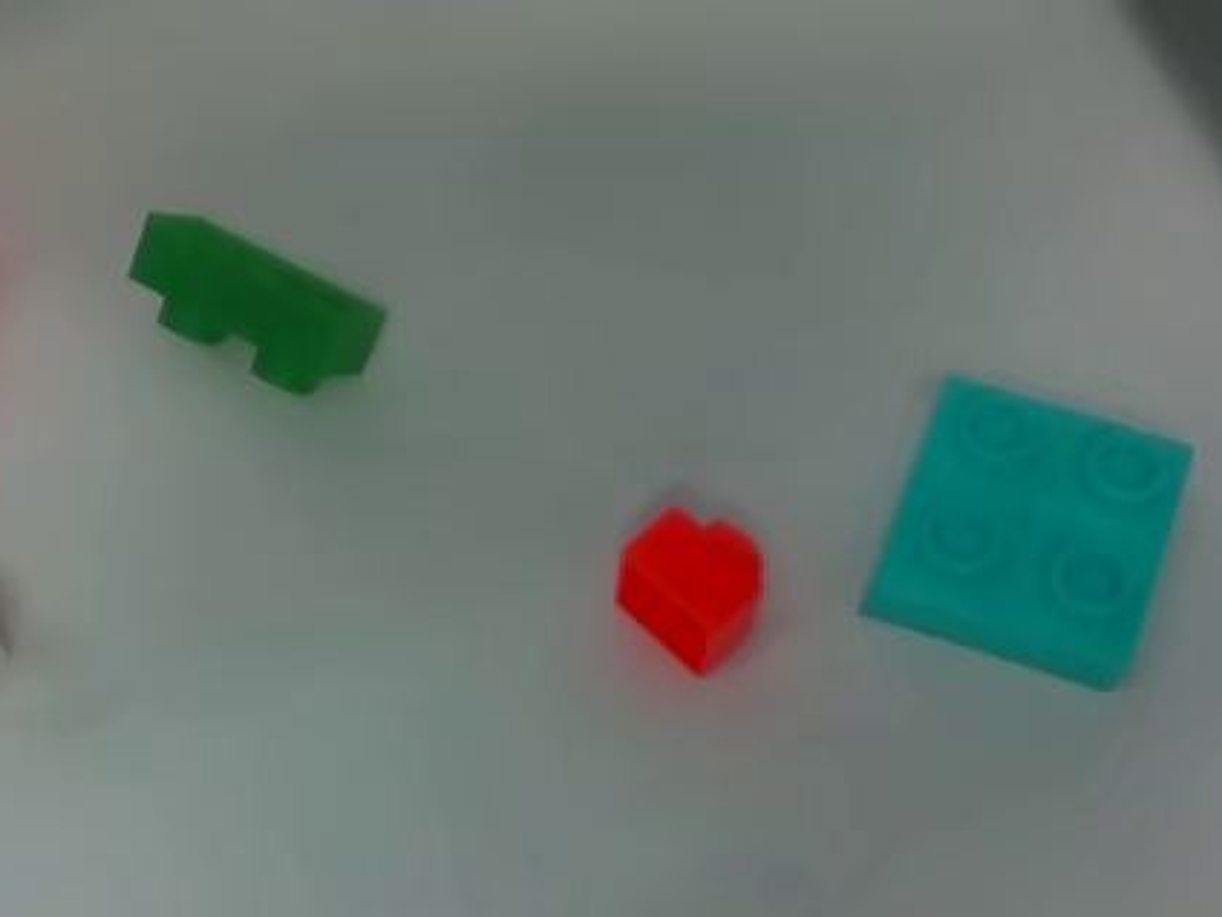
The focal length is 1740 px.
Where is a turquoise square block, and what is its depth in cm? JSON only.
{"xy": [1024, 549], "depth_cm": 21.6}
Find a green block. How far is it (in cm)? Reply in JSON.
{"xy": [226, 286], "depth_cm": 23.8}
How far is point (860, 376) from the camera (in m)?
0.236
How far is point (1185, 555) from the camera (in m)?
0.223
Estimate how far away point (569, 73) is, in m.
0.256
